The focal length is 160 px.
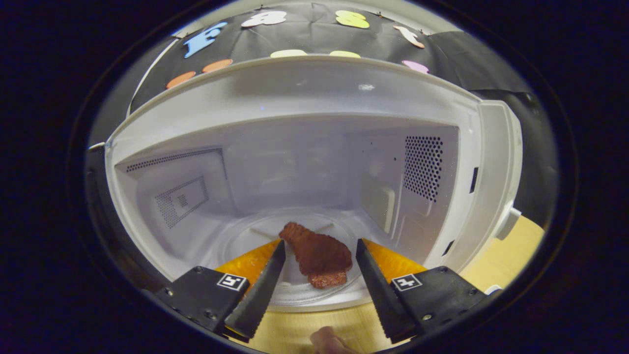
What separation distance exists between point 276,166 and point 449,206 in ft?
0.992

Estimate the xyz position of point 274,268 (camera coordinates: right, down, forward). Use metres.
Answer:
(-0.034, 0.079, 0.105)

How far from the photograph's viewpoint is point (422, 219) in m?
0.127

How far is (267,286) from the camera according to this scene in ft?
0.264

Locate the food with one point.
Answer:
(320, 255)

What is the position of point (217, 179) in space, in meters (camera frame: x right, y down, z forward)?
(-0.204, -0.003, 0.276)

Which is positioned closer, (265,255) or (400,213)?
(265,255)

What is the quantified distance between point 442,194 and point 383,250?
7.4 cm

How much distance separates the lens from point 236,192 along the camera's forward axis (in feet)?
1.063

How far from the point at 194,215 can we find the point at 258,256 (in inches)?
6.57

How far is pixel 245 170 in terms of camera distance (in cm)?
31.3

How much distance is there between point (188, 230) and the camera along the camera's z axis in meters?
0.161

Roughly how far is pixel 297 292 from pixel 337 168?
0.269 metres

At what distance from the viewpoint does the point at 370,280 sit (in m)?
0.087

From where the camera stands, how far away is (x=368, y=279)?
0.090 m

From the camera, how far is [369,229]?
0.241 m

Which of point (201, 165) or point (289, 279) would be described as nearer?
point (289, 279)

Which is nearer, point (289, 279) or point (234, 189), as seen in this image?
point (289, 279)
